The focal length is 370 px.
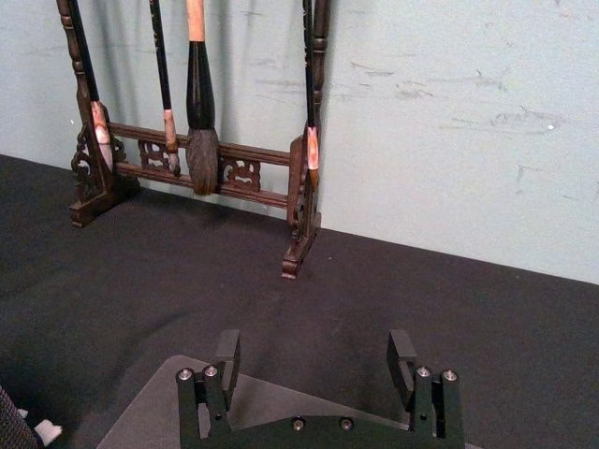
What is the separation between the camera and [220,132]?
16.32 inches

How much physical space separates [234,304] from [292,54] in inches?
9.40

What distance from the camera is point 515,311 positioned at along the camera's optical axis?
32.4 centimetres

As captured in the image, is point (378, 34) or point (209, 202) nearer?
point (378, 34)

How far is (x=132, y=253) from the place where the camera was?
37.6 centimetres

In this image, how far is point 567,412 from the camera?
24.6cm

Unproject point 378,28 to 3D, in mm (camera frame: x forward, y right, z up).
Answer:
(313, 69, 168)

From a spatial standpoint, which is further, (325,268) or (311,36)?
(325,268)

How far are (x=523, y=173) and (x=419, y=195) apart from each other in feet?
0.30

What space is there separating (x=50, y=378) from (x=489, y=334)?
0.33 metres

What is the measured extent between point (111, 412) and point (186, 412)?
14.8 cm

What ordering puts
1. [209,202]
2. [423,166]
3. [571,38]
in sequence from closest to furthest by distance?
[571,38], [423,166], [209,202]

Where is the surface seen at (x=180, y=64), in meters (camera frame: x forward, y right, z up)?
(0.393, -0.126, 0.172)

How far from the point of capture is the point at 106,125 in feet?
1.25

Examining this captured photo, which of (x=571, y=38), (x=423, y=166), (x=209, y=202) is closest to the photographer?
(x=571, y=38)

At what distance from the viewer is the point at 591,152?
1.002 feet

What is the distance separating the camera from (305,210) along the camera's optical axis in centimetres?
35.3

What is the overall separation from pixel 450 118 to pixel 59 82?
0.48m

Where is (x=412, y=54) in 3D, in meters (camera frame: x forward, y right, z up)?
(0.314, 0.098, 0.146)

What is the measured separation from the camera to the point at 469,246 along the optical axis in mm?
381

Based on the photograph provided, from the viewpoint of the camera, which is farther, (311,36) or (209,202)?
(209,202)

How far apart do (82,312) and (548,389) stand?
1.193 feet

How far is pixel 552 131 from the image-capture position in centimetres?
30.7
